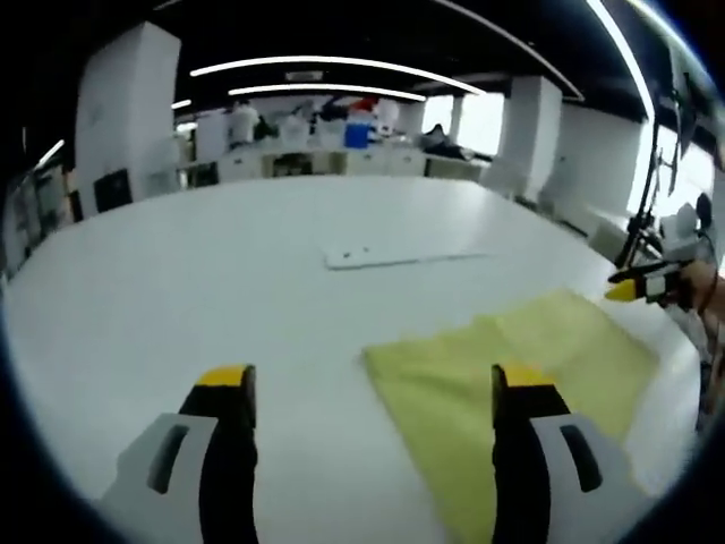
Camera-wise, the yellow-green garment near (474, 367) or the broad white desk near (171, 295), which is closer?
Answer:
yellow-green garment
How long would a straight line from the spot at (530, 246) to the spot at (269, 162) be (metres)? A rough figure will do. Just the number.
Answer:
2.31
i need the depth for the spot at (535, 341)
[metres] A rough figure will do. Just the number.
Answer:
0.21
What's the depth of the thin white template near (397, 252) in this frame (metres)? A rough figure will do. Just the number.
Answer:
0.38
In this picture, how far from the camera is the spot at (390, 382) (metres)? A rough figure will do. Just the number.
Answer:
0.18
